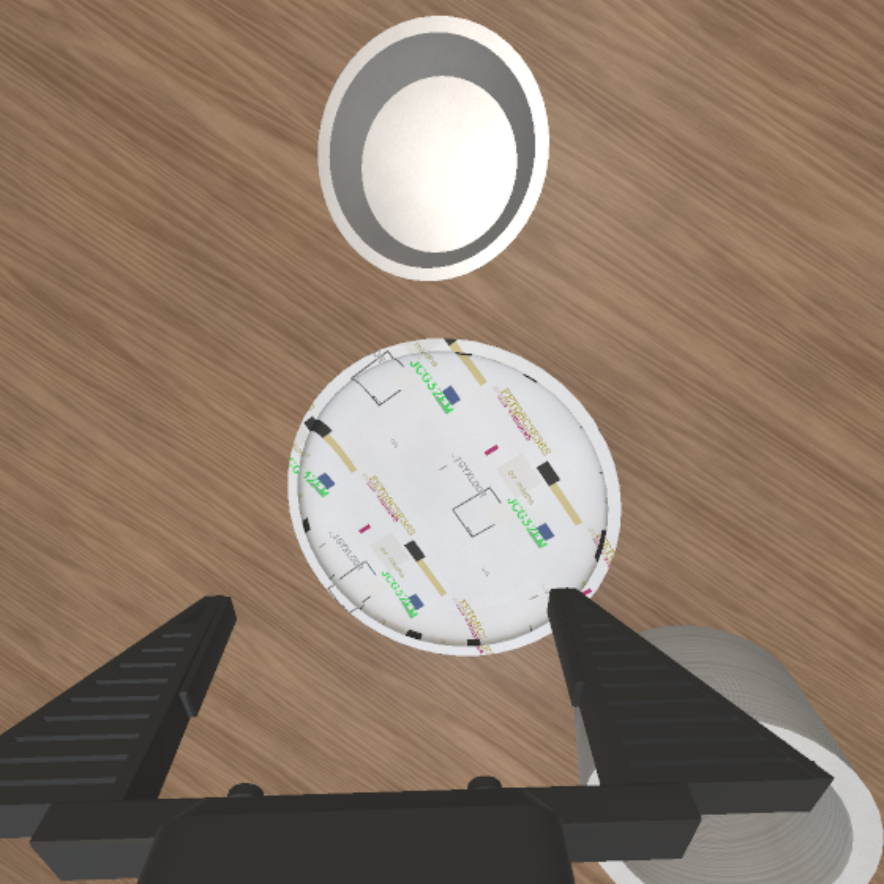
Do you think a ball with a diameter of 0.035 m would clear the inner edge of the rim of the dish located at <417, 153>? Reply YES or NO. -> YES
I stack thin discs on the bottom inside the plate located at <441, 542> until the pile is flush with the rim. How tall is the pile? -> roughly 0.008 m
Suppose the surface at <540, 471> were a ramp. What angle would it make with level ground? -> roughly 0 deg
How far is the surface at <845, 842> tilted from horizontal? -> roughly 88 deg
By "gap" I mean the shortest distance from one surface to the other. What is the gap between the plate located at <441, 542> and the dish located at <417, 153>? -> roughly 0.021 m
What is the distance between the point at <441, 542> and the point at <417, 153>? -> roughly 0.148 m
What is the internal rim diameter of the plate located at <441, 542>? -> roughly 0.126 m
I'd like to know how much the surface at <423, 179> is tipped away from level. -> roughly 0 deg
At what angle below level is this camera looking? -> roughly 71 deg
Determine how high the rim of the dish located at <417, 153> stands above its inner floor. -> roughly 0.013 m
